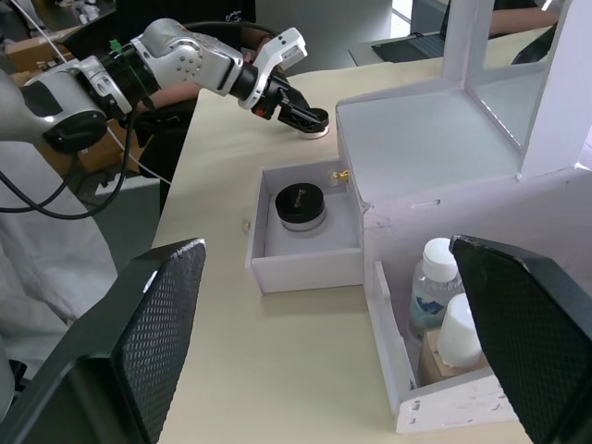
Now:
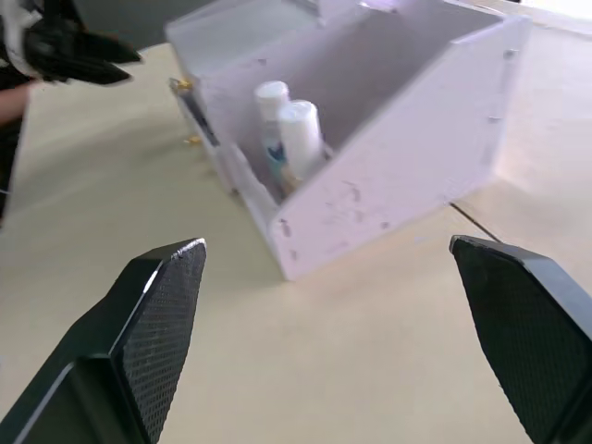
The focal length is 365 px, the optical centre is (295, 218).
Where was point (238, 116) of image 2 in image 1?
[393, 242]
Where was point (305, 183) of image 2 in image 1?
[453, 376]
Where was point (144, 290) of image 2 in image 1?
on the gripper
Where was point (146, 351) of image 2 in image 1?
on the gripper
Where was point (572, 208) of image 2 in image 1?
out of view
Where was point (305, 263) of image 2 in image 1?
[420, 425]
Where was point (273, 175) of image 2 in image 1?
[412, 317]
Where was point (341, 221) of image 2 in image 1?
[475, 408]
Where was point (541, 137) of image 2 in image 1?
out of view
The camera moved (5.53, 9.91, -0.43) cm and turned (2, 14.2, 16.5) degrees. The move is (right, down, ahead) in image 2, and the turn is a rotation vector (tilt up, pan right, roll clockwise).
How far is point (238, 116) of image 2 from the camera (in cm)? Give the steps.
Same point in image 1: (393, 242)
Lens distortion: small
Without the rotation = (393, 242) rotated by (-2, -14.2, -16.5) degrees = (306, 238)
Disparity in y = 238 - 116 = 122 px
Pixels from centre = 238 - 218 = 20 px
Depth = (focal length × move down - pixels from centre × move ahead) / disparity = (365 × 9.91 - 20 × (-0.43)) / 122 = (3617.15 - (-8.6)) / 122 = 3625.75 / 122 = 29.7 cm
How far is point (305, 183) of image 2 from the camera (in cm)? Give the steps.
Same point in image 1: (453, 376)
Lens distortion: small
Without the rotation = (453, 376) rotated by (-2, -14.2, -16.5) degrees = (393, 342)
Disparity in y = 342 - 183 = 159 px
Pixels from centre = 342 - 218 = 124 px
Depth = (focal length × move down - pixels from centre × move ahead) / disparity = (365 × 9.91 - 124 × (-0.43)) / 159 = (3617.15 - (-53.32)) / 159 = 3670.47 / 159 = 23.1 cm
